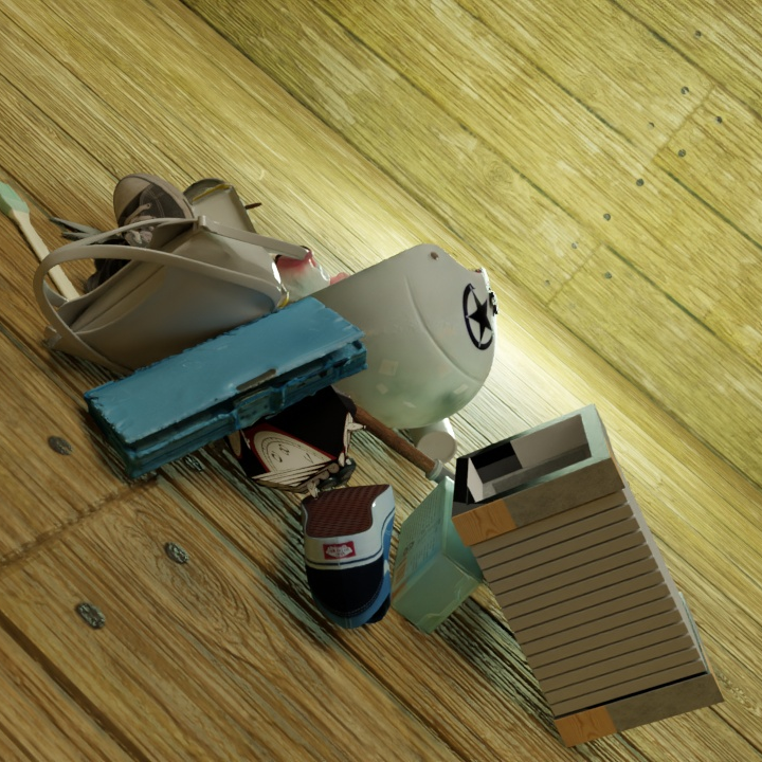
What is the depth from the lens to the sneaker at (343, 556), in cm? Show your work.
Edges: (348, 487), (348, 628)
Real size parallel to the image plane ≈ 12.4 cm
Size in the image = 628 − 487 = 141 px
Focal length ≈ 970 px
Depth = focal length × real size ÷ size in the image = 970 × 12.4 ÷ 141 = 85.3 cm
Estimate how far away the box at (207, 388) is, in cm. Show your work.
Edges: (105, 438), (352, 323)
Real size parallel to the image plane ≈ 22.8 cm
Size in the image = √((352 − 105)² + (438 − 323)²) = 272 px
Depth = focal length × real size ÷ size in the image = 970 × 22.8 ÷ 272 = 81.3 cm
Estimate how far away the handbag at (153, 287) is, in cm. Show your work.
Edges: (49, 337), (308, 251)
Real size parallel to the image plane ≈ 23.2 cm
Size in the image = √((308 − 49)² + (337 − 251)²) = 273 px
Depth = focal length × real size ÷ size in the image = 970 × 23.2 ÷ 273 = 82.4 cm
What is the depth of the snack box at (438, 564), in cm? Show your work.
Edges: (438, 483), (438, 626)
Real size parallel to the image plane ≈ 13.8 cm
Size in the image = 626 − 483 = 143 px
Depth = focal length × real size ÷ size in the image = 970 × 13.8 ÷ 143 = 93.6 cm
